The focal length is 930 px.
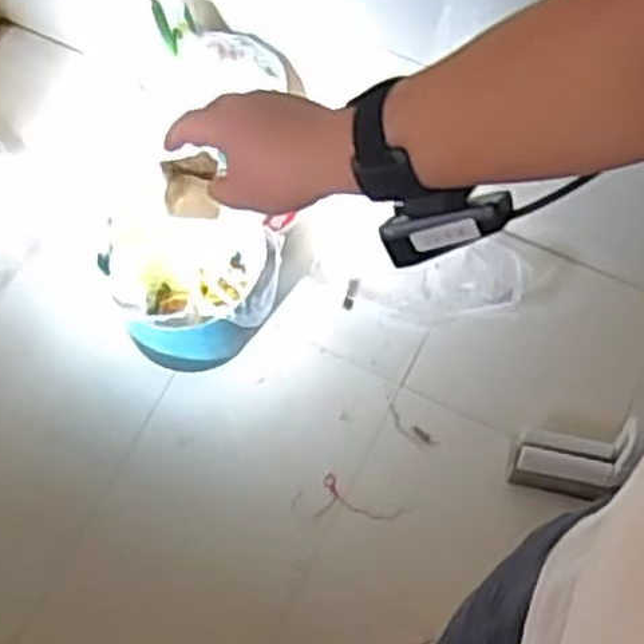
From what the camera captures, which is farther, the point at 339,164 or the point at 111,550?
the point at 111,550

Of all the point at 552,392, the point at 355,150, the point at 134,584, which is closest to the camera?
the point at 355,150

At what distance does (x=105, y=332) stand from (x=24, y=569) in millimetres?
360

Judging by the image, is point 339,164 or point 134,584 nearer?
point 339,164

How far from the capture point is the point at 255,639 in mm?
1199

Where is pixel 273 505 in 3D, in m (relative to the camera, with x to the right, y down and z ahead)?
(-0.069, 0.262, 1.303)

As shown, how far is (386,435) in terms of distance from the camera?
1336 mm

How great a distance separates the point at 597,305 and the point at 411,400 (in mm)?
317

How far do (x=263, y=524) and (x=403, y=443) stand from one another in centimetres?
23.2

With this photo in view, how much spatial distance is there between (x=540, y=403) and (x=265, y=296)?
43.0 cm

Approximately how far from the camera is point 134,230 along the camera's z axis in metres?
1.278

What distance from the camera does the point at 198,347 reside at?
127.5 centimetres

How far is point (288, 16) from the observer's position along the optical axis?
148.0 cm

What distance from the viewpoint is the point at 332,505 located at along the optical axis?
130.5 cm

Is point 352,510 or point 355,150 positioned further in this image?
point 352,510

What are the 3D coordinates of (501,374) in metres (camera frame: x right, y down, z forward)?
(0.260, 0.079, 1.371)

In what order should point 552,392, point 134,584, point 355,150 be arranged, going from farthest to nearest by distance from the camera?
1. point 552,392
2. point 134,584
3. point 355,150

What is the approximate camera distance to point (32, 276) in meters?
1.369

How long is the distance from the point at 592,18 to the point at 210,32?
1.000m

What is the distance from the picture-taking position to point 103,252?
124.8cm

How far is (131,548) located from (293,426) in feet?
0.945

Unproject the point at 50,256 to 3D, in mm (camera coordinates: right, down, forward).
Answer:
(-409, -97, 1377)

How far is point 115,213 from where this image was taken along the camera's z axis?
126.8 cm
